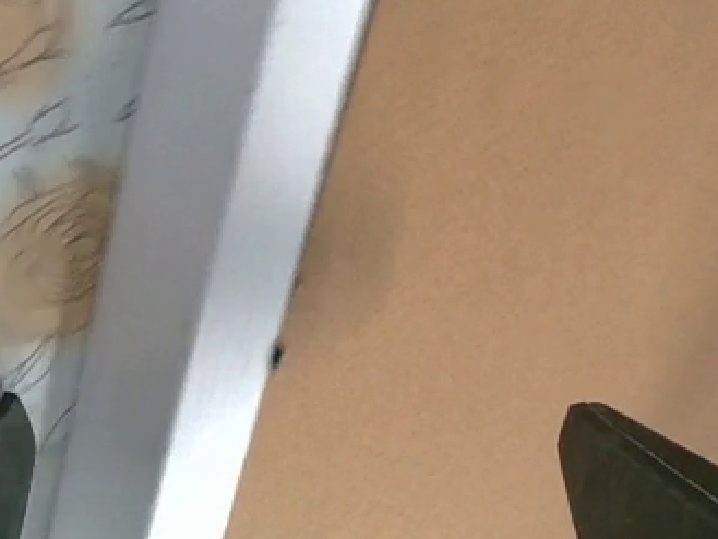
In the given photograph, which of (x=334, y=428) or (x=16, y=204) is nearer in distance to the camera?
(x=16, y=204)

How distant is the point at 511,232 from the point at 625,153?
41 millimetres

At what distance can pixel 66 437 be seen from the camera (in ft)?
0.523

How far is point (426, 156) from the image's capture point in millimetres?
178

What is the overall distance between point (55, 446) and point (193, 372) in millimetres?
37

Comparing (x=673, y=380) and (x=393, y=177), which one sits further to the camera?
(x=673, y=380)

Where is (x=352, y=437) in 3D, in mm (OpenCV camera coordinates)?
(-2, 35, 196)

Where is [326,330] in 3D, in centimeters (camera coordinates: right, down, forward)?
(-0.6, 1.2, 17.7)

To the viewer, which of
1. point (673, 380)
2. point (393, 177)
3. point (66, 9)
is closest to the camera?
point (66, 9)

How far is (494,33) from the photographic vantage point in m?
0.178

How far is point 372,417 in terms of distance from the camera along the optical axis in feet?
0.652

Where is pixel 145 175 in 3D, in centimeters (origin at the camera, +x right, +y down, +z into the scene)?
(-3.3, -1.4, 14.3)

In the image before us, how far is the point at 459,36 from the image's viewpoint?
172 mm

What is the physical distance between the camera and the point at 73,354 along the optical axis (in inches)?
6.05

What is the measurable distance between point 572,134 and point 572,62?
17 mm

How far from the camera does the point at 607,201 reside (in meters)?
0.231

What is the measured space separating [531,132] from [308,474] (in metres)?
0.084

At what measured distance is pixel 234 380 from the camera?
5.75 inches

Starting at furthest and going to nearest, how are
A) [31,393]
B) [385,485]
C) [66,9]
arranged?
[385,485], [31,393], [66,9]

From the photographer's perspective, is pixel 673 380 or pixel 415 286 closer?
pixel 415 286

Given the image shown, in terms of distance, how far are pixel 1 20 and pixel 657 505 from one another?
0.103 meters

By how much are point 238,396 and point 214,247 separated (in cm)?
2.7

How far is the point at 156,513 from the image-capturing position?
146 millimetres
